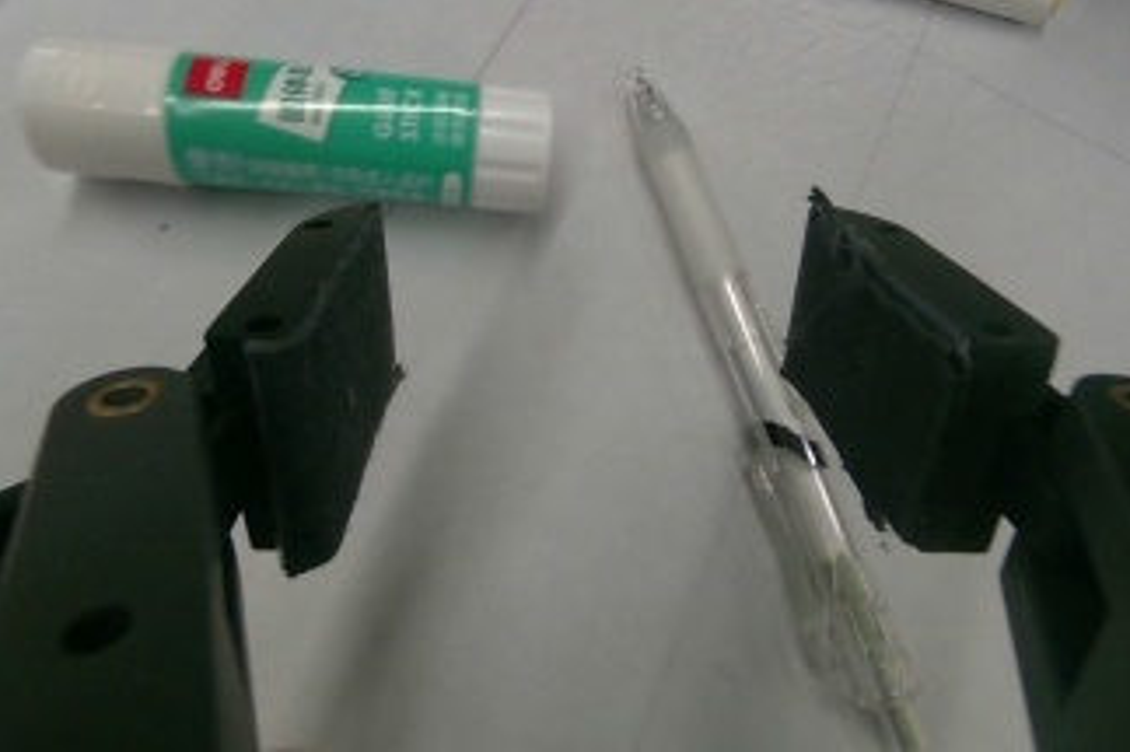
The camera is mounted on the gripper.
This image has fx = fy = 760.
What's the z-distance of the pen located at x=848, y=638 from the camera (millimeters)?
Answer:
Its depth is about 150 mm.
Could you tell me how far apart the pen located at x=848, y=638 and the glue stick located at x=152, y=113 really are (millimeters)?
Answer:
Approximately 166 mm.
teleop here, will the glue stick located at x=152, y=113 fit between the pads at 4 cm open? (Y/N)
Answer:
Y.
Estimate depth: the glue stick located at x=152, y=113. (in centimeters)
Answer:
13.7 cm or so.
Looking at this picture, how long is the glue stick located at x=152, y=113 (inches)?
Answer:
It's 3.8 in long.
